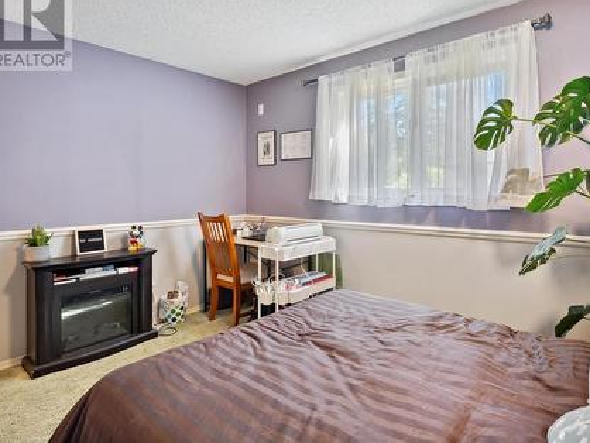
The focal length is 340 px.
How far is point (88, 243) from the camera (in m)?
2.70
